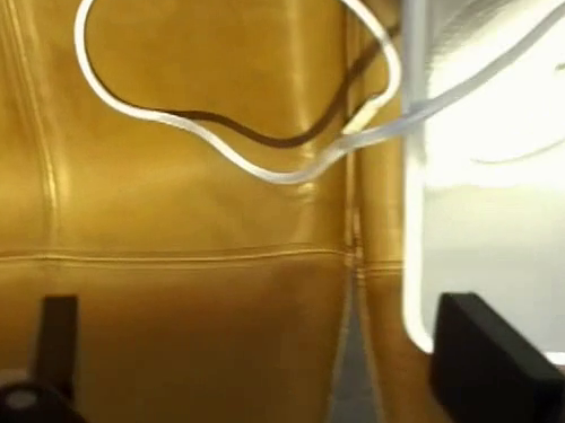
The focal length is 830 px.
From the lens, the tan leather chair at pixel (174, 353) is about 513 millimetres away.
Between point (434, 181) and the tan leather chair at pixel (174, 353), the distance is 192 millimetres.
Point (223, 218) and point (277, 372) sit about 119 millimetres from each other.
The depth of point (277, 372) is 487 millimetres.
The scene depth at point (297, 103) is 523 millimetres.
